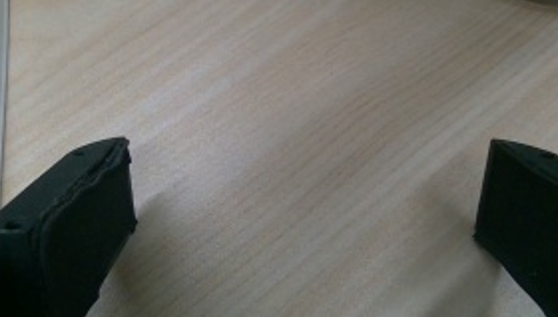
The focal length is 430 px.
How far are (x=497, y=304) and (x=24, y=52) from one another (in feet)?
0.46

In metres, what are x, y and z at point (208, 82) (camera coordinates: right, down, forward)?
(-0.020, -0.021, 0.121)

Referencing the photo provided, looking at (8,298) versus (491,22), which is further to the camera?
(491,22)

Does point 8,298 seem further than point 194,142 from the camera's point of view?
No

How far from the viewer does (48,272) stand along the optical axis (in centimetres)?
6.2

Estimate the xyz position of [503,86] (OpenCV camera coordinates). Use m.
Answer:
(0.063, -0.020, 0.123)

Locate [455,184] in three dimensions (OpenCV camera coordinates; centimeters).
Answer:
(4.4, 0.6, 11.0)

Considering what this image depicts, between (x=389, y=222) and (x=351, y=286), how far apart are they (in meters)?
0.02

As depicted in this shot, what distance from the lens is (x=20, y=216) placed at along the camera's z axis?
0.06 m

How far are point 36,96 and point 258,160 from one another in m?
0.07

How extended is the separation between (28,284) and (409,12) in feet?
0.40

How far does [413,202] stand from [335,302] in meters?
0.03

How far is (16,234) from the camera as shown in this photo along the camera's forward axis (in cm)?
5.9

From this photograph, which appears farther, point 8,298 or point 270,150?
point 270,150

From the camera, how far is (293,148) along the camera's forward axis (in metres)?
0.11

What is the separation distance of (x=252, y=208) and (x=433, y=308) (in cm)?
4.6

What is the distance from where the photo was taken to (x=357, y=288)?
0.10 meters

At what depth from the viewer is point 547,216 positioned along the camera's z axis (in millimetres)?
75

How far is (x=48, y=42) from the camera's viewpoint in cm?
12.6

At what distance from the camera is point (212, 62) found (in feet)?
0.41

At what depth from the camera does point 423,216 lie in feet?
0.35

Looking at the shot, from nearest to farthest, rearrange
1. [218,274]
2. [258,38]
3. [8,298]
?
[8,298] → [218,274] → [258,38]

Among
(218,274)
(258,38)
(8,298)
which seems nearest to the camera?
(8,298)
